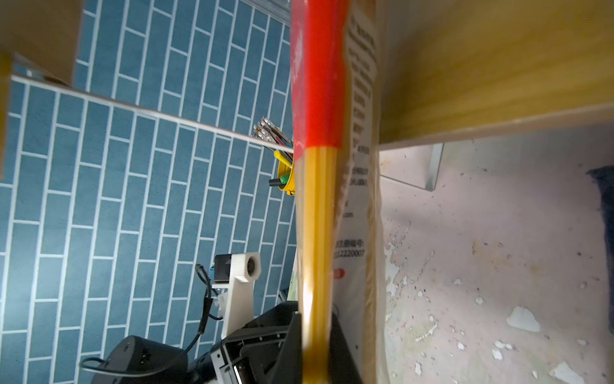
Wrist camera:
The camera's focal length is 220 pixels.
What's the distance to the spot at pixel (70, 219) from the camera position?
44.7 centimeters
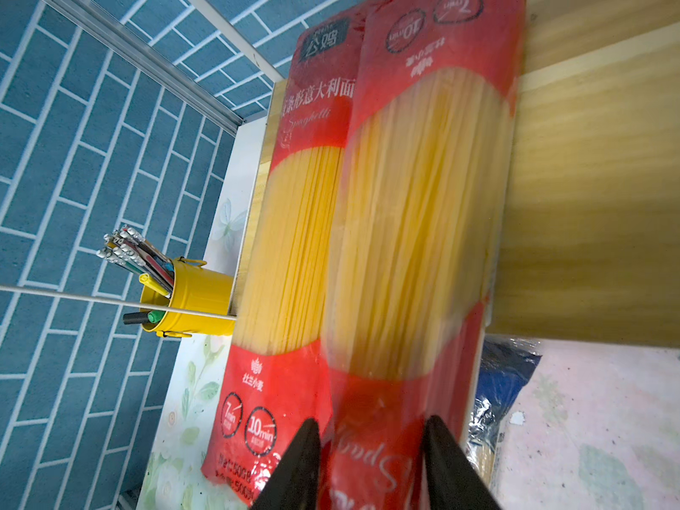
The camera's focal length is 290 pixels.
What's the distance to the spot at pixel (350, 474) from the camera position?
8.3 centimeters
